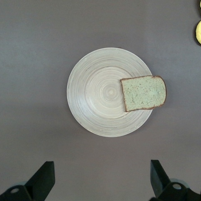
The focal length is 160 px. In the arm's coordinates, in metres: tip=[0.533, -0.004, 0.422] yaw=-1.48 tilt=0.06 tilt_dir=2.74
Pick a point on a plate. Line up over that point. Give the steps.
Plate: pixel (95, 92)
Where the gripper would land: (114, 102)
Error right in the image ≈ -0.066 m
Error up in the image ≈ 0.039 m
Image right, in the arm's axes = (cos(yaw), sin(yaw)) = (cos(-1.48), sin(-1.48)) = (0.091, -0.996)
Image up, in the arm's axes = (-sin(yaw), cos(yaw)) = (0.996, 0.091)
Move = error right × image right + error up × image up = -0.066 × (0.091, -0.996) + 0.039 × (0.996, 0.091) = (0.033, 0.069) m
New position = tip + move = (0.533, -0.004) + (0.033, 0.069) = (0.566, 0.065) m
Distance to move = √(0.033² + 0.069²) = 0.076 m
Lined up to begin with (within 0.02 m)? 0.076 ≥ 0.02, so no
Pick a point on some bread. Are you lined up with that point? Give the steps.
Bread: pixel (144, 93)
Where the gripper would land: (114, 102)
Error right in the image ≈ 0.100 m
Error up in the image ≈ 0.035 m
Image right, in the arm's axes = (cos(yaw), sin(yaw)) = (cos(-1.48), sin(-1.48)) = (0.091, -0.996)
Image up, in the arm's axes = (-sin(yaw), cos(yaw)) = (0.996, 0.091)
Move = error right × image right + error up × image up = 0.100 × (0.091, -0.996) + 0.035 × (0.996, 0.091) = (0.044, -0.096) m
New position = tip + move = (0.533, -0.004) + (0.044, -0.096) = (0.577, -0.100) m
Distance to move = √(0.044² + (-0.096)²) = 0.106 m
Lined up (within 0.02 m)? 0.106 ≥ 0.02, so no
